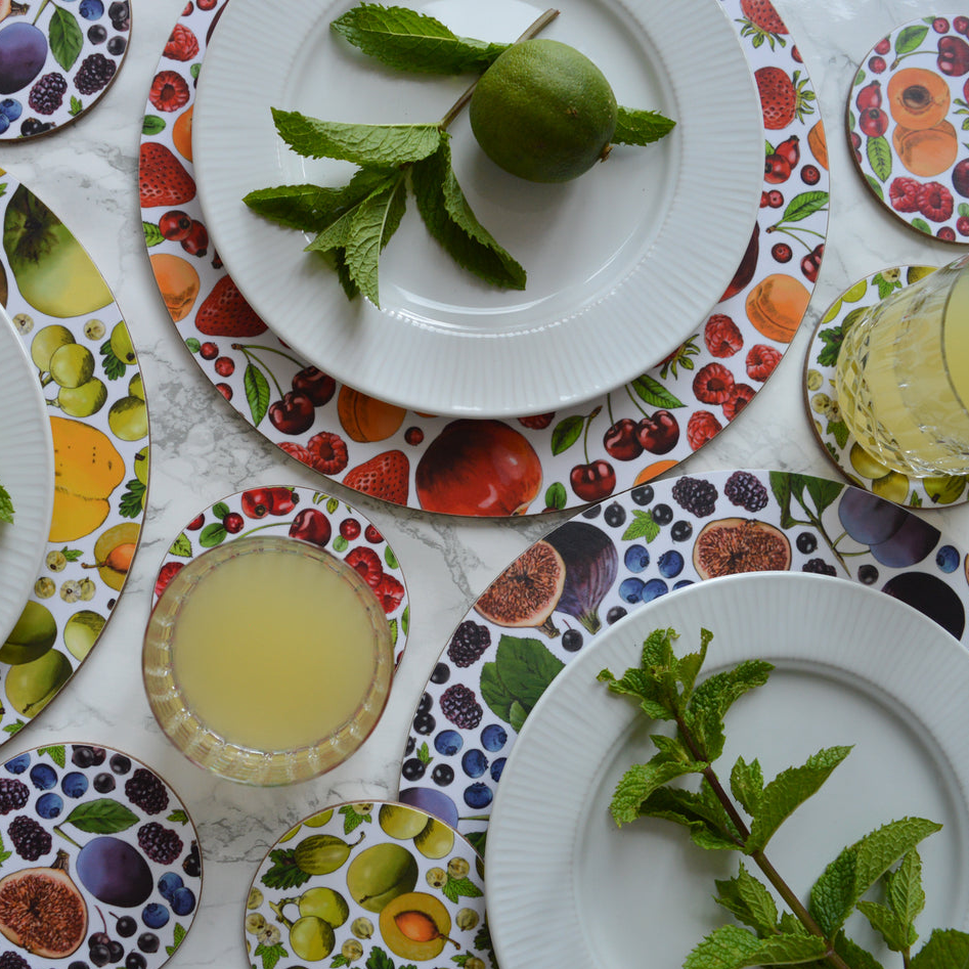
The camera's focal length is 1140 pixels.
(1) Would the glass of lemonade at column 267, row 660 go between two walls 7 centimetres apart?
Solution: nope
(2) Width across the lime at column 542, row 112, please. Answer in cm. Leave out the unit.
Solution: 5.5
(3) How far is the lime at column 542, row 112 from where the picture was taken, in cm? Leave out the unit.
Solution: 42.8
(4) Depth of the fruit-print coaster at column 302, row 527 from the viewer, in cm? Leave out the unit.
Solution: 47.9
